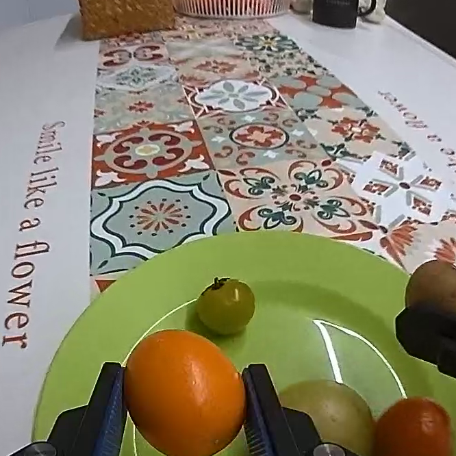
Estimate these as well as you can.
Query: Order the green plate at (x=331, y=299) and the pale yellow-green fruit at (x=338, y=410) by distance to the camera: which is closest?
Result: the pale yellow-green fruit
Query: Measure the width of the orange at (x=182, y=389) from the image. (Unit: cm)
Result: 2.9 cm
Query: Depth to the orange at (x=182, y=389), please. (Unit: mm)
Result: 96 mm
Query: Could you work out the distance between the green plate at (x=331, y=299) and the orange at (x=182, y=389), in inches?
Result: 5.8 in
